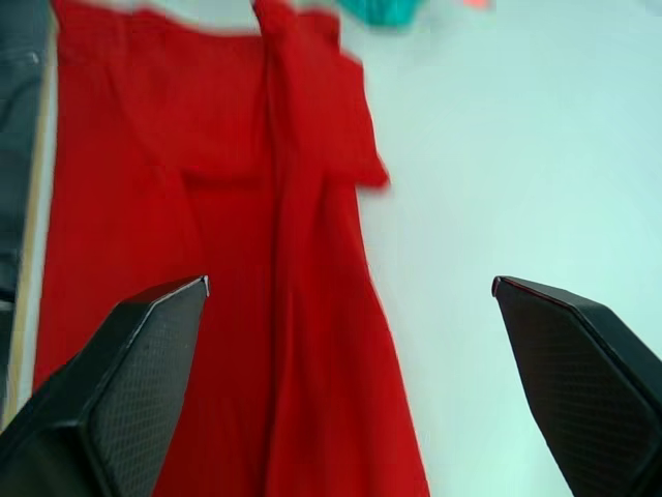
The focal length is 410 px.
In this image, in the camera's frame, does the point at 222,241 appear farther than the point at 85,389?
Yes

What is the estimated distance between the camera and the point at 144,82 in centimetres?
26.4

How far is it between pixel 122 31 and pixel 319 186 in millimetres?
185

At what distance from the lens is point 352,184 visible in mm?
253

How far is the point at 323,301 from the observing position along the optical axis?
206 millimetres

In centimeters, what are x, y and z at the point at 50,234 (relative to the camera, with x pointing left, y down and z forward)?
(14.3, -0.5, 20.4)

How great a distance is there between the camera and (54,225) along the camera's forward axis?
20.6 cm

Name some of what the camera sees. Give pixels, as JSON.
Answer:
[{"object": "red cloth", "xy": [208, 269]}]

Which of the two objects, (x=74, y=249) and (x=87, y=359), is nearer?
(x=87, y=359)

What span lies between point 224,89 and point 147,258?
135 mm

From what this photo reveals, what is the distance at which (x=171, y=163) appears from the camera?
0.775 feet

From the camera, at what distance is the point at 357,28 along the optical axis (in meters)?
0.355

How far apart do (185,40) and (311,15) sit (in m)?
0.096

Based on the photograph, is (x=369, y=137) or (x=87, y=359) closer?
(x=87, y=359)

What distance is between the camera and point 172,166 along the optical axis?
0.235 meters

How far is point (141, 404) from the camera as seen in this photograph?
66 millimetres

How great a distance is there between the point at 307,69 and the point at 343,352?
0.195 m

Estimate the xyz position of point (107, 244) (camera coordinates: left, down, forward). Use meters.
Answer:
(0.114, 0.000, 0.205)
